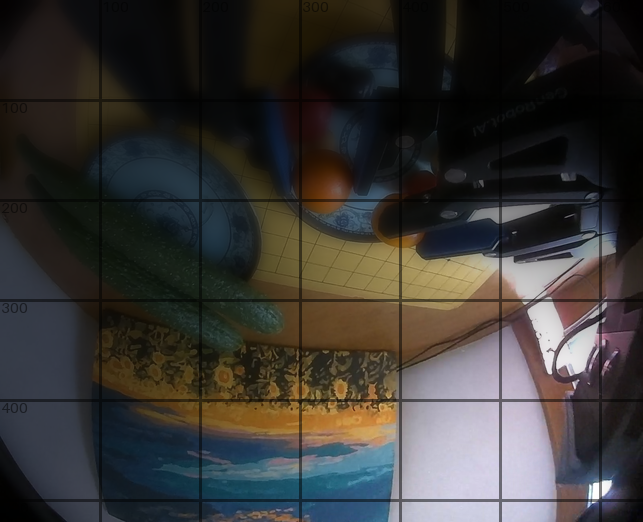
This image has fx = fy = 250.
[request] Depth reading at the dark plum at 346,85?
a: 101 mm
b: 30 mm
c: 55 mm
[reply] a
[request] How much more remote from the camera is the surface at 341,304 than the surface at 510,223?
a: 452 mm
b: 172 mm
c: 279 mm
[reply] b
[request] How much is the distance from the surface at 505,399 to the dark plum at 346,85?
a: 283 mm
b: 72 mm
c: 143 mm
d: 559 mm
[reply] d
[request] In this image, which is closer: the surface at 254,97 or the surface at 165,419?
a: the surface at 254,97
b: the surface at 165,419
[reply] a
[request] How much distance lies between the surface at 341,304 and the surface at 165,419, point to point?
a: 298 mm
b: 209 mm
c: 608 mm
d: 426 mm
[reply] a
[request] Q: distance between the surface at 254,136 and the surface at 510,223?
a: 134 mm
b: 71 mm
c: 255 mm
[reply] a
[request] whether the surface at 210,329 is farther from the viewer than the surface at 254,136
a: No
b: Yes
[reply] b
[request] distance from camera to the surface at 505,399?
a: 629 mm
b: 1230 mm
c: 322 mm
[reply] c
